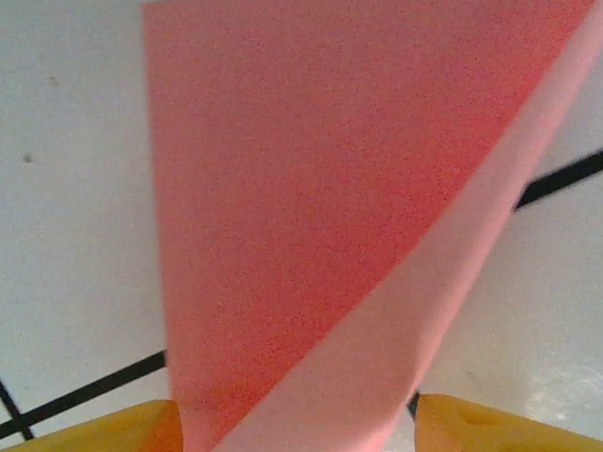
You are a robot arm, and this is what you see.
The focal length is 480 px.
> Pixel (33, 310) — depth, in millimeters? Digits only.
118
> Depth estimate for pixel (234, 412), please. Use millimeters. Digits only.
109
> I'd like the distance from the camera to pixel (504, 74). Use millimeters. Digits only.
90
